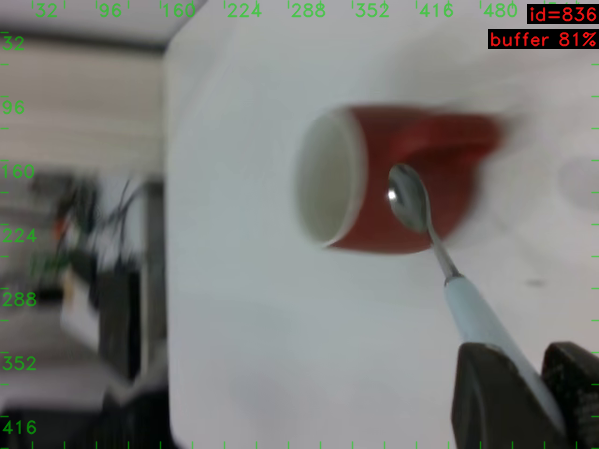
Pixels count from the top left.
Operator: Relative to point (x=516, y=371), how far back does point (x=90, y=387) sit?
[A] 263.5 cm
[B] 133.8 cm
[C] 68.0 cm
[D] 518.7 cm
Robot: A
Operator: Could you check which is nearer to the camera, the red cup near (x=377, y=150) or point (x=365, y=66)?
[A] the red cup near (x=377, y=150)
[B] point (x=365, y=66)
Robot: A
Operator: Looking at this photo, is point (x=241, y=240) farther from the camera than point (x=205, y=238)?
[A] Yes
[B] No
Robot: B
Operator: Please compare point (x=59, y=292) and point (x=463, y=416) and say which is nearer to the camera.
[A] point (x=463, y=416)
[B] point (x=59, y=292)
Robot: A
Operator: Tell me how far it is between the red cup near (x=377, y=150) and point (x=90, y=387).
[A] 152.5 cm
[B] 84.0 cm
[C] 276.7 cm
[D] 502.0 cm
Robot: C
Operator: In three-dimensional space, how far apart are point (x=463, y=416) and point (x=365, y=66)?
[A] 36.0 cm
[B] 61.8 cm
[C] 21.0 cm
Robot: A
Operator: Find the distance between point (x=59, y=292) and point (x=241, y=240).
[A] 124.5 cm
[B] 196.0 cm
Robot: B
